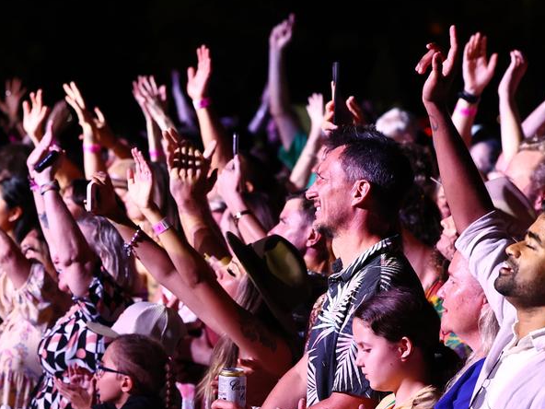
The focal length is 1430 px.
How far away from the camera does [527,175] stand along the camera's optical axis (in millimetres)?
6603

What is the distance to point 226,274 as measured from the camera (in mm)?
5963

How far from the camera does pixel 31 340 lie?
637 centimetres

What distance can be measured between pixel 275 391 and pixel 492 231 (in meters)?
1.04

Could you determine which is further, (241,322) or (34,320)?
(34,320)

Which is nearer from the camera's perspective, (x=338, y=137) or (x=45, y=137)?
(x=338, y=137)

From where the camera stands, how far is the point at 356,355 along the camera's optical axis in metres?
4.35

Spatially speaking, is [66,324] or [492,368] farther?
[66,324]

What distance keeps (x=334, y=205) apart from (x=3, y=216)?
3.38 metres

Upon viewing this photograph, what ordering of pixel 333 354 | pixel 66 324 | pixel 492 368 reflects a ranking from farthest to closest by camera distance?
1. pixel 66 324
2. pixel 333 354
3. pixel 492 368

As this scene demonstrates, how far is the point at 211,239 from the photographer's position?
585 cm

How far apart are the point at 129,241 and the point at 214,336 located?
39.1 inches

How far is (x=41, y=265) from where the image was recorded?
21.7 ft

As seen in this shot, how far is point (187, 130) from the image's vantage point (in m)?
10.9

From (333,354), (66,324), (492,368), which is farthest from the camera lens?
(66,324)

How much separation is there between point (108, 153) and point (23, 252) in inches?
145

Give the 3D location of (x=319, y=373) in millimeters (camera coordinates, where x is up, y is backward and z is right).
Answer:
(-530, -4481, 149)

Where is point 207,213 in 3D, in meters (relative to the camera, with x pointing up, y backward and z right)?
(-0.04, -5.99, -0.27)

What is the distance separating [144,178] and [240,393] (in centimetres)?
141

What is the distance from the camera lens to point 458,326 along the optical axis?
174 inches

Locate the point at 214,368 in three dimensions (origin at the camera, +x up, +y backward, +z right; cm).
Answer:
(-58, -512, -21)

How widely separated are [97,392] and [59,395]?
560 millimetres

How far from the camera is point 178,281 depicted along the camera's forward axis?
16.5ft
